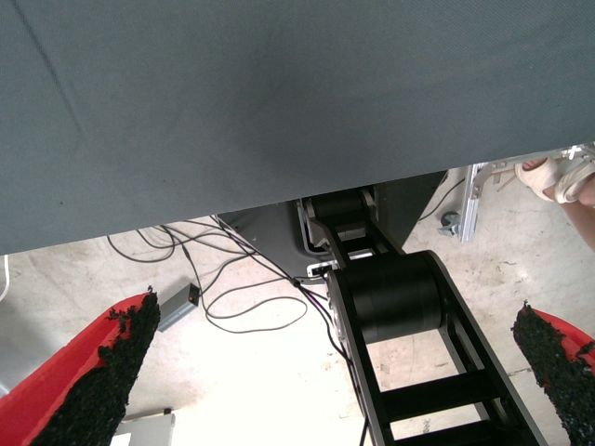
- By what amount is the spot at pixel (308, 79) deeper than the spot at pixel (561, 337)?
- Approximately 12.9 centimetres.
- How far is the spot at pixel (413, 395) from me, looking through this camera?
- Approximately 42.2 centimetres.
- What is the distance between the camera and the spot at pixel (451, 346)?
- Approximately 52.4 centimetres.
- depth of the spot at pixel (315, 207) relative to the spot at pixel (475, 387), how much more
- Approximately 46.8 centimetres.
